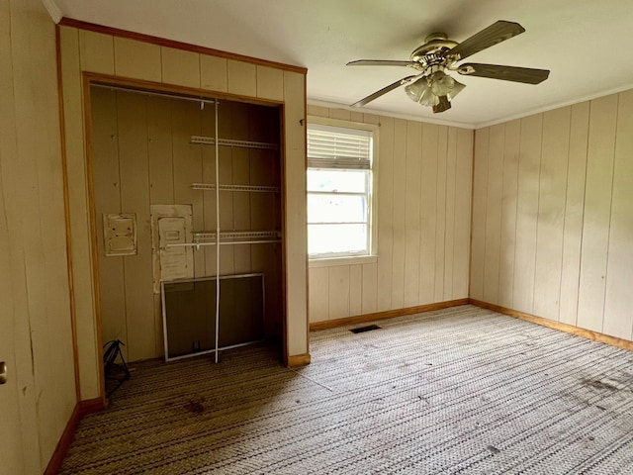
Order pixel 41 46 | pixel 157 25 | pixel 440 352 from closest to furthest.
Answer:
pixel 41 46
pixel 157 25
pixel 440 352

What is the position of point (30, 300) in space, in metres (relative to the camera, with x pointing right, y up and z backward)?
(-1.22, -0.27, -1.40)

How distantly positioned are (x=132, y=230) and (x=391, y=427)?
2412 mm

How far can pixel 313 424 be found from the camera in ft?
6.56

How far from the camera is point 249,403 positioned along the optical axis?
220 centimetres

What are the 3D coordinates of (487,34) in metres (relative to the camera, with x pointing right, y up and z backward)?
(0.80, 0.95, -1.54)

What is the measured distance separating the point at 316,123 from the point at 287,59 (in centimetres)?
100

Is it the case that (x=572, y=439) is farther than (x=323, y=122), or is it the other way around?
(x=323, y=122)

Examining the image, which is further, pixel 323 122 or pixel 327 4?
pixel 323 122

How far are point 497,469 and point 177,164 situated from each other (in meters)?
2.99

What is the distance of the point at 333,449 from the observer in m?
1.78

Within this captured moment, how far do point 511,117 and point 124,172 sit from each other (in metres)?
4.17

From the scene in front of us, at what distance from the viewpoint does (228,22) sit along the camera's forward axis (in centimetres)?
194

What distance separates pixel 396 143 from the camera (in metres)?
3.84

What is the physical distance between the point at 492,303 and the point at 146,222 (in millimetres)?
4116

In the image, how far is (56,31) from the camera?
1.87 metres

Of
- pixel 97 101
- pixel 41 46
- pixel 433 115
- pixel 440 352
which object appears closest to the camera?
pixel 41 46

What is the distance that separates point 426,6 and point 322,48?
750mm

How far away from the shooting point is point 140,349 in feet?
9.16

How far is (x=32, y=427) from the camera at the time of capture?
1368 mm

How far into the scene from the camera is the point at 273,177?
3229mm

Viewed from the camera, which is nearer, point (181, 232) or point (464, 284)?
point (181, 232)

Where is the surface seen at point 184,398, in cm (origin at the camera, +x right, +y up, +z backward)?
(-90, -110, -225)
